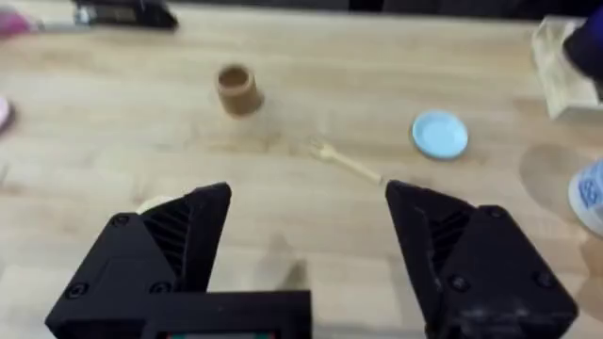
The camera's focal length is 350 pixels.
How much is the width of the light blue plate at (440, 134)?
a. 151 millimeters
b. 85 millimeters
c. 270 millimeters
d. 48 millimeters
b
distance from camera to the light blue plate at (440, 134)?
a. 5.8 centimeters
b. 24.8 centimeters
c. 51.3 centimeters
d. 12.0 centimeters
c
